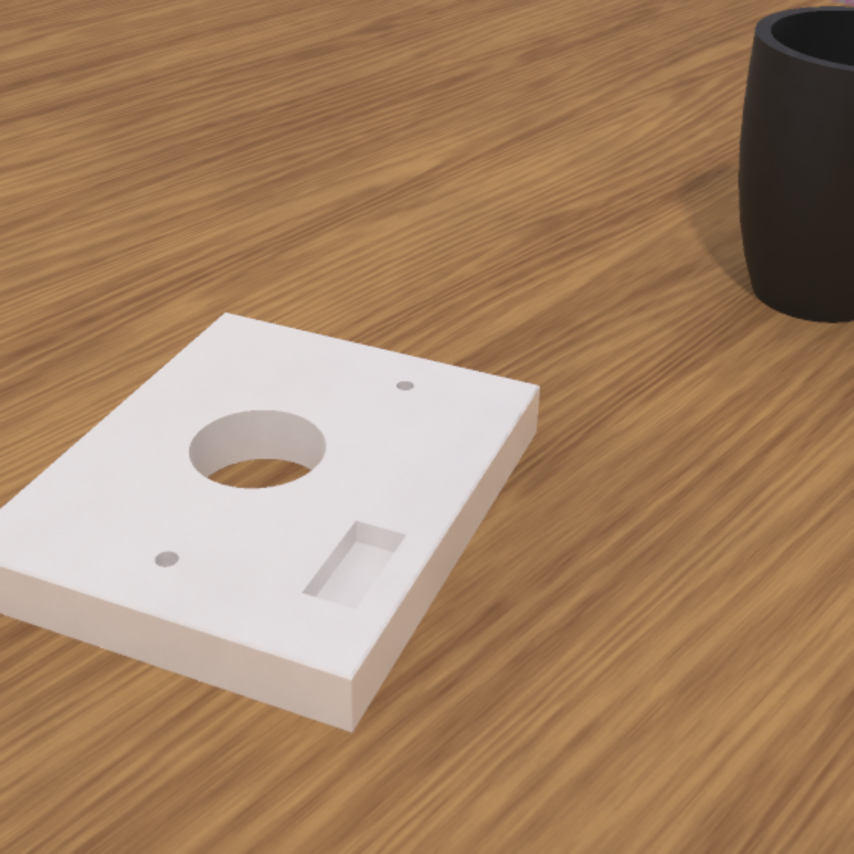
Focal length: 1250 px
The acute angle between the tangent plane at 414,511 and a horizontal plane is 0 deg.
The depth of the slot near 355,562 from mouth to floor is 6 millimetres.
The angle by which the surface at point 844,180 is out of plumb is 4 deg.
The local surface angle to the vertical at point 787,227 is 11 deg.
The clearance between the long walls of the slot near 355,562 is 11 millimetres.
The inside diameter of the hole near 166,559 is 5 millimetres.
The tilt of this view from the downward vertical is 56 deg.
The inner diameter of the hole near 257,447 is 30 millimetres.
